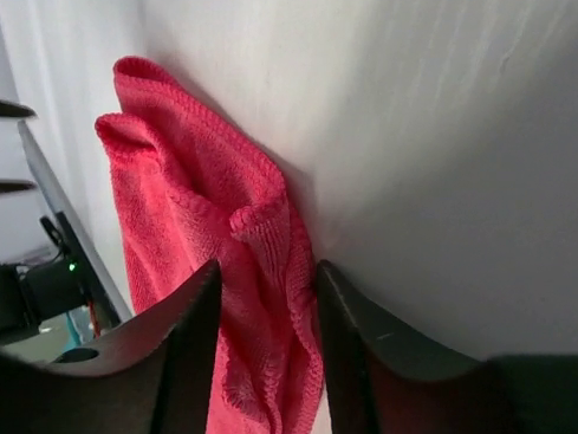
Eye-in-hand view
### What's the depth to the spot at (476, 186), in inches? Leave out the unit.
3.9

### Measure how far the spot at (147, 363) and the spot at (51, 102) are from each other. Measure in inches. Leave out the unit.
17.7

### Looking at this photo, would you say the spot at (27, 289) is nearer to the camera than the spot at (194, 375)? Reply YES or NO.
NO

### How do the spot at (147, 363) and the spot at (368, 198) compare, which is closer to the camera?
spot at (147, 363)

